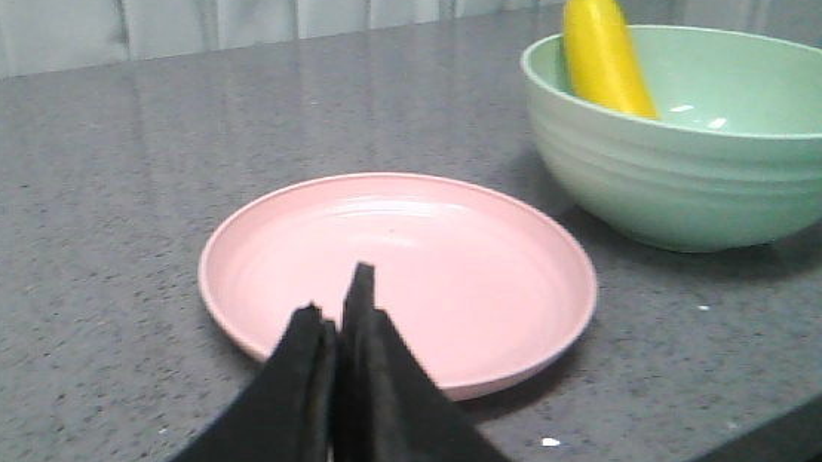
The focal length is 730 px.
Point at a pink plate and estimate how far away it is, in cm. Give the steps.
Position in the image: (487, 287)
Edge pixels: (209, 239), (590, 317)
Size in the image = √((590 − 209)² + (317 − 239)²) = 389 px
Real size ≈ 19.0 cm
Depth = focal length × real size / size in the image = 730 × 19.0 / 389 = 35.7 cm
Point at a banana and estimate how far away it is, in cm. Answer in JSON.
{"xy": [595, 40], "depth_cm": 45.2}
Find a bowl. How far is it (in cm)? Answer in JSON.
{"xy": [714, 176], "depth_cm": 34.9}
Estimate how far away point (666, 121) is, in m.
0.506
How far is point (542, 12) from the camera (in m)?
0.943
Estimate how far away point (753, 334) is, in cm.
35.1
